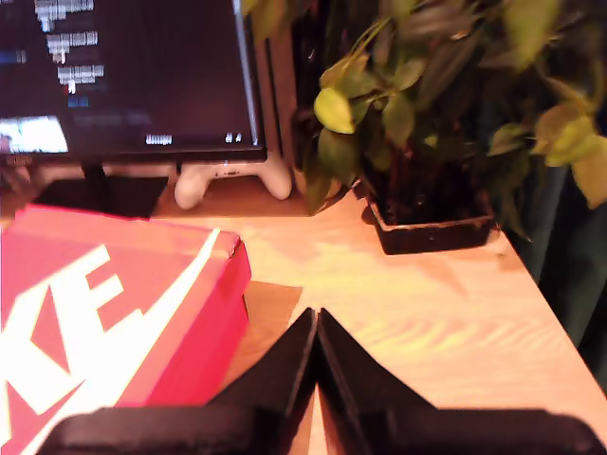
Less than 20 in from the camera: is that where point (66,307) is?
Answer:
yes
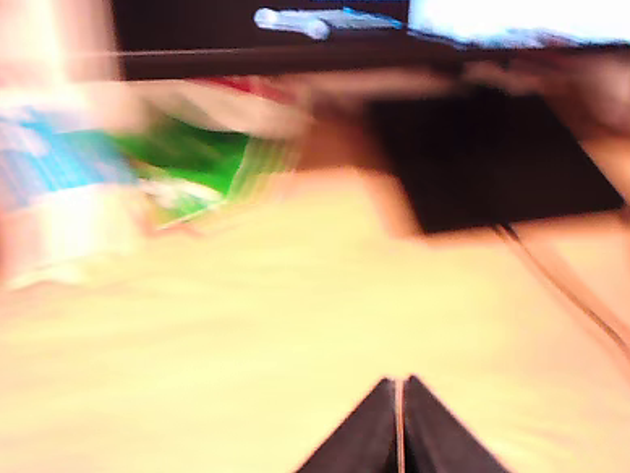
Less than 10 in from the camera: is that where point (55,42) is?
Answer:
no
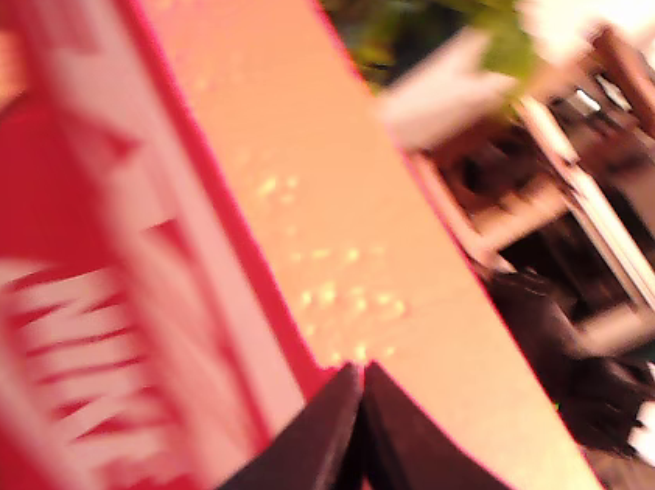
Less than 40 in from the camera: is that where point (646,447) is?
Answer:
yes
